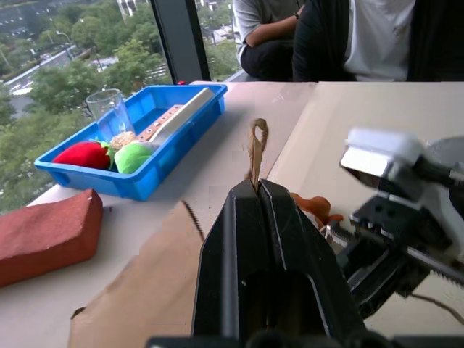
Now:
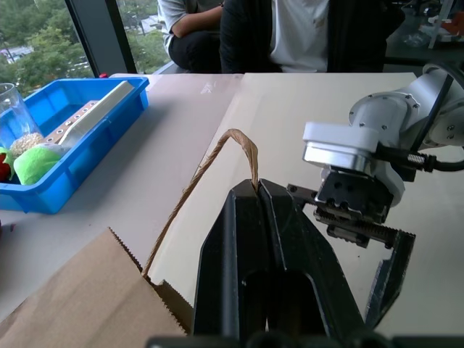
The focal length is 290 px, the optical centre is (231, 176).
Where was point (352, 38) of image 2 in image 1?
[438, 46]
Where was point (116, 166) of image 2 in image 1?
[196, 164]
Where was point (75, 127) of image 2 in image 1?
[165, 127]
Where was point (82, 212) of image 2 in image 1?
[166, 202]
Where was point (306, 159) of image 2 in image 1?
moved
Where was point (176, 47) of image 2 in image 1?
[248, 56]
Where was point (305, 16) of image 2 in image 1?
[385, 24]
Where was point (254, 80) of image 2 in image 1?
[327, 88]
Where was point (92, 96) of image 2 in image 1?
[176, 101]
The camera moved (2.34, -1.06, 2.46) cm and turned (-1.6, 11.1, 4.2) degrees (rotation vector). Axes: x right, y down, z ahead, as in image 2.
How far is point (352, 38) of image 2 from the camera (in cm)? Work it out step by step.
Same point in image 1: (438, 46)
Lens distortion: small
With the camera's turn undone = (438, 46) rotated by (1.6, -11.1, -4.2) degrees = (356, 39)
Disparity in x = 356 - 352 = 4 px, too small to triangulate
Depth by eye ≈ 82.6 cm
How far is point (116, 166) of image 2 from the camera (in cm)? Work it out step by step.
Same point in image 1: (196, 164)
Lens distortion: small
With the camera's turn undone = (196, 164) rotated by (1.6, -11.1, -4.2) degrees = (136, 160)
Disparity in x = 136 - 116 = 20 px
Pixels from centre = 136 - 231 = -95 px
Depth = (focal length × move right - pixels from centre × move ahead) / disparity = (290 × 2.34 - (-95) × 2.46) / 20 = (678.6 - (-233.7)) / 20 = 912.3 / 20 = 45.6 cm
